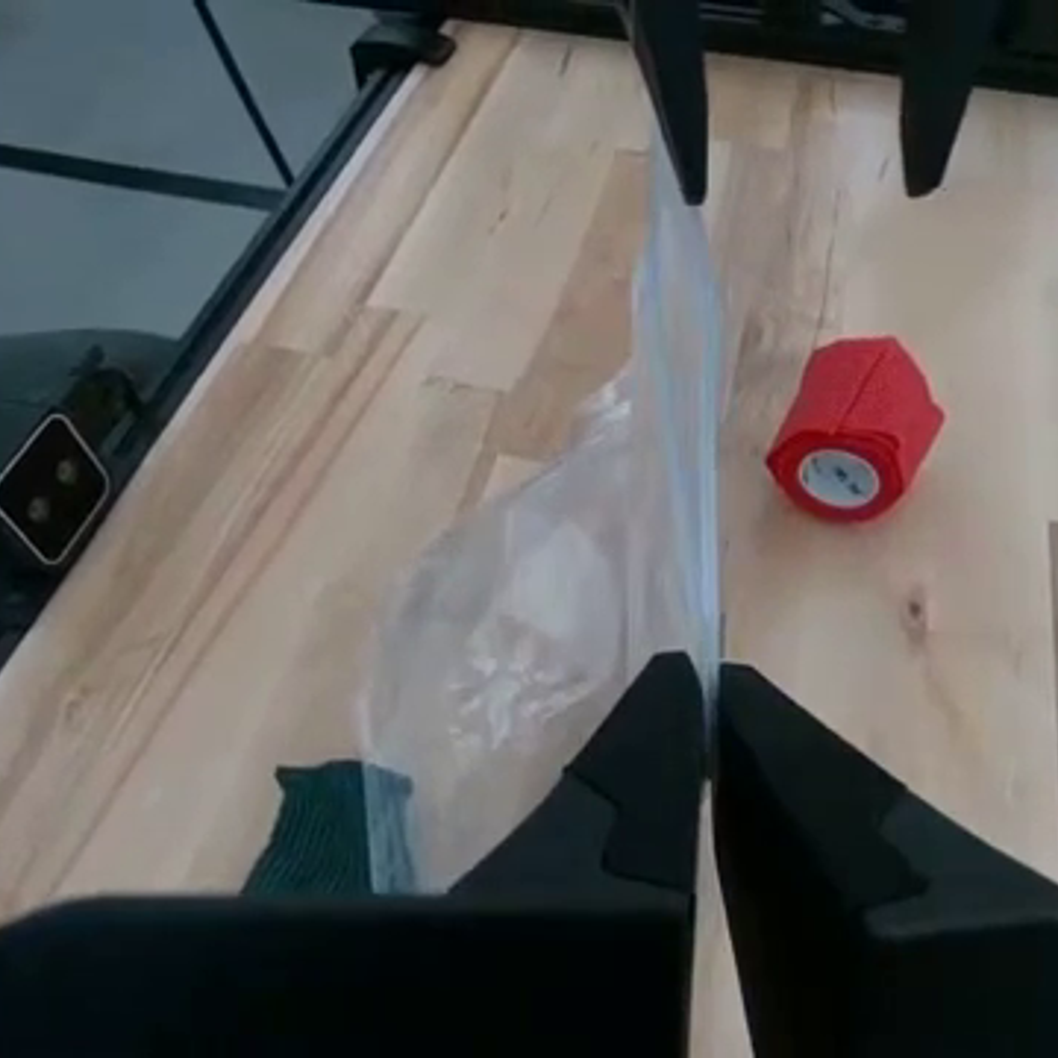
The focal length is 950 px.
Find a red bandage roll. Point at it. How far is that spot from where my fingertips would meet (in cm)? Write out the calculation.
Where the fingertips would meet: at (711, 697), depth ≈ 10.9 cm
Red bandage roll: at (859, 430), depth ≈ 33.3 cm
Forward = object depth − fingertip depth = 33.3 − 10.9 = 22.4 cm
Right of the fingertips ≈ 7.4 cm
Down from the fingertips ≈ -5.5 cm
Straight-line distance = √(forward² + right² + down²) = √(22.4² + 7.4² + (-5.5)²) = 24.2 cm
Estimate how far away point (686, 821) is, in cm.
6.7
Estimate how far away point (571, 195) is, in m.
0.49
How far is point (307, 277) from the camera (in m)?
0.45
